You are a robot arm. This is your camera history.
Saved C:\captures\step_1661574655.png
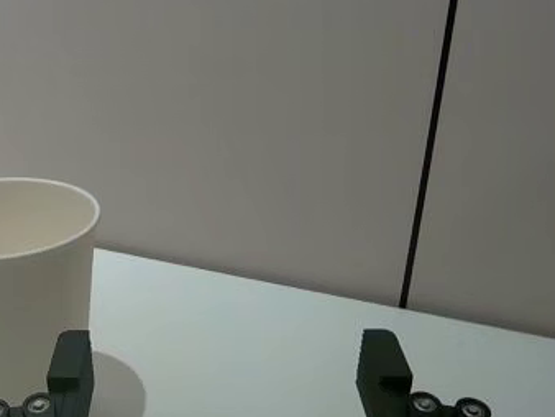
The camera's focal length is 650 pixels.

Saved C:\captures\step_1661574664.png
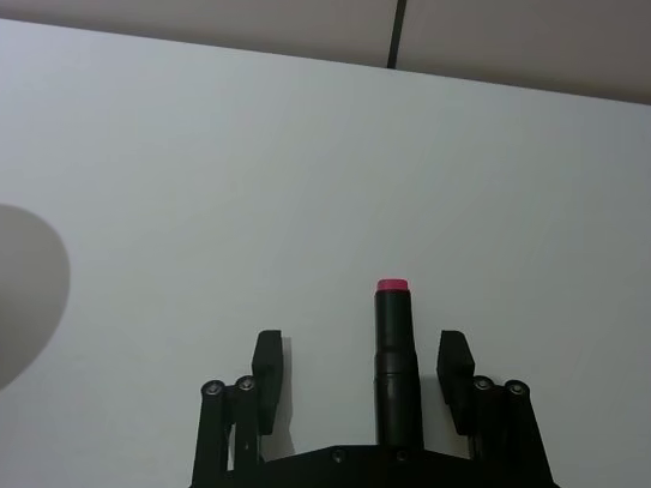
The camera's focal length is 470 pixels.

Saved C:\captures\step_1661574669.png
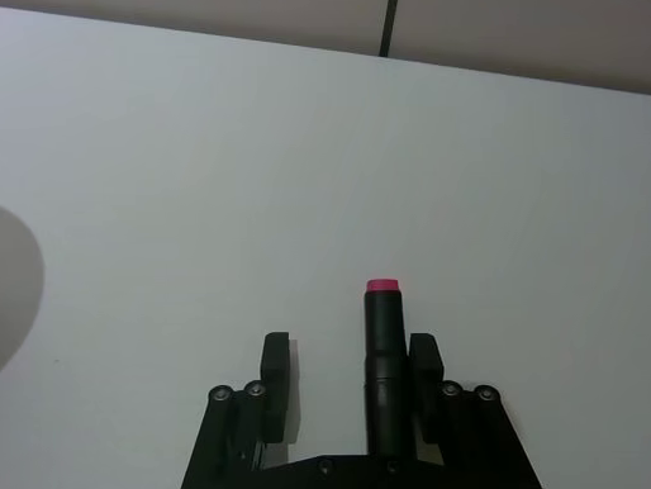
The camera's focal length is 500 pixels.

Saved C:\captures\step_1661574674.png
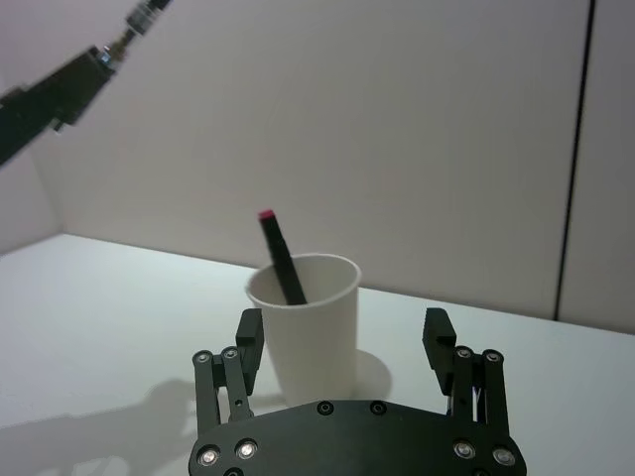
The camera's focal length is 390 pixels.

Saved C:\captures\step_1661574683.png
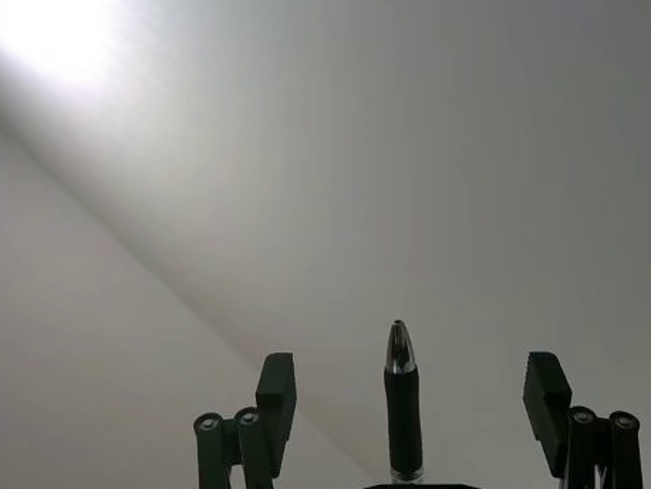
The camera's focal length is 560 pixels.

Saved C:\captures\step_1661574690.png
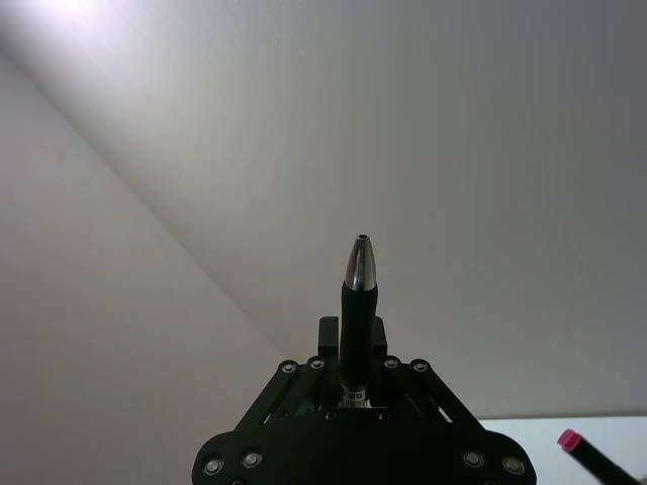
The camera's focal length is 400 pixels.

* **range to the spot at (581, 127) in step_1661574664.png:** 23.5 cm
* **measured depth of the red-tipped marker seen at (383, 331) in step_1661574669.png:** 16.3 cm
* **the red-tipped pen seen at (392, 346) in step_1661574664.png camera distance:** 15.8 cm
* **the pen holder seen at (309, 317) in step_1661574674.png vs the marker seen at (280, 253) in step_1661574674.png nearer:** the pen holder
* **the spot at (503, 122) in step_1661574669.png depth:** 23.2 cm
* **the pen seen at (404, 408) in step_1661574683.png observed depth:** 18.0 cm
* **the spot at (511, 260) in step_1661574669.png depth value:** 19.7 cm
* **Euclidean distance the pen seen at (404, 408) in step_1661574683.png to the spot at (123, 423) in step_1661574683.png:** 79.7 cm
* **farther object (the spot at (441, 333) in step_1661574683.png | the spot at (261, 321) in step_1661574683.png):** the spot at (261, 321) in step_1661574683.png
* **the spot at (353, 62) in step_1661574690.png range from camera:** 37.9 cm
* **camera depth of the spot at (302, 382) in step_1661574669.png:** 17.2 cm
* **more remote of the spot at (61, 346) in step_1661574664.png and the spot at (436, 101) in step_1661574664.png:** the spot at (436, 101) in step_1661574664.png
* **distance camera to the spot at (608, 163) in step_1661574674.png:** 32.8 cm
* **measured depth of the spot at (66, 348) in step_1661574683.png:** 90.4 cm
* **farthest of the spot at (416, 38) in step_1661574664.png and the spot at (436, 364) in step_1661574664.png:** the spot at (416, 38) in step_1661574664.png
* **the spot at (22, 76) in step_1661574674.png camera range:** 73.0 cm
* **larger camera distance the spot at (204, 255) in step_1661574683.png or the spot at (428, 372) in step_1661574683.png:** the spot at (204, 255) in step_1661574683.png
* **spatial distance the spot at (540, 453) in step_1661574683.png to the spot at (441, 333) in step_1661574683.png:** 18.4 cm
